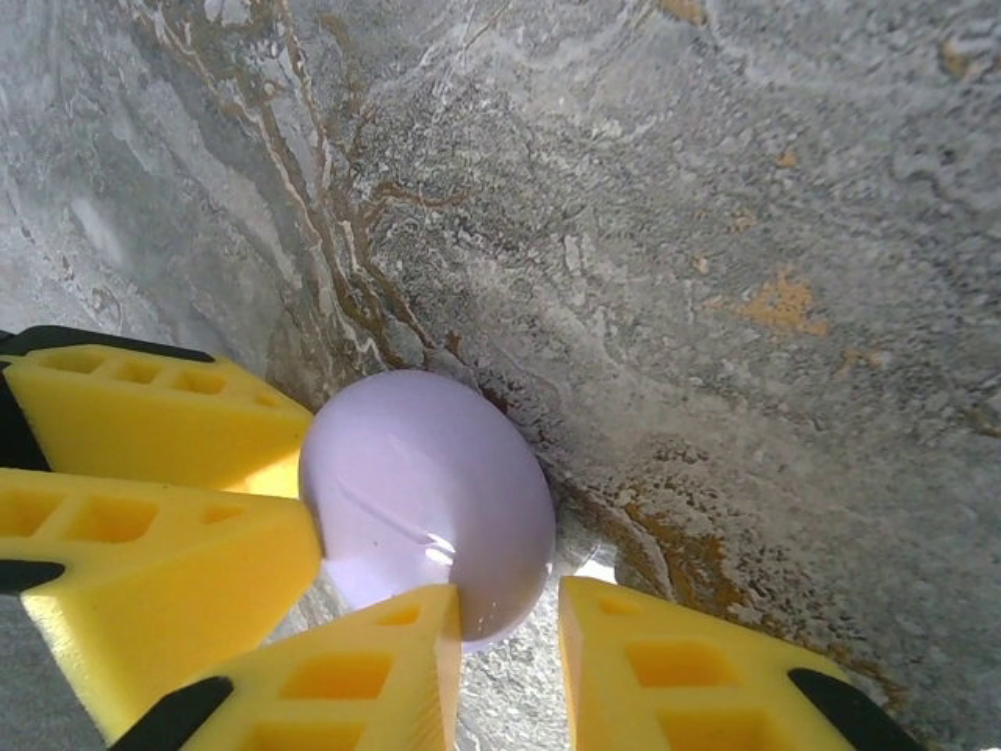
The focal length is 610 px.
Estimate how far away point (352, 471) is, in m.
0.10
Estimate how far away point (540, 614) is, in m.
0.11
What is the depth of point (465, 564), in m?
0.09
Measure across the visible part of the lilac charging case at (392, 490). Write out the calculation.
True size ≈ 4.6 cm
Edges: (301, 457), (553, 549)
Size in pixels = sqrt((553 - 301)^2 + (549 - 457)^2) = 268 px
